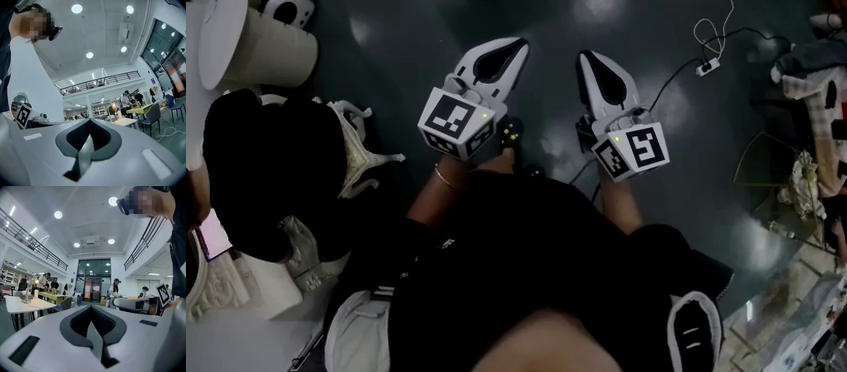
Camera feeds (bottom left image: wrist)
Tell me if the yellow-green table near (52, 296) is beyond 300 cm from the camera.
No
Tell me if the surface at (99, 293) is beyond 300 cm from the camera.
Yes
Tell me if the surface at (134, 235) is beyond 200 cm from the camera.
Yes
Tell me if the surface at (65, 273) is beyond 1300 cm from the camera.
No
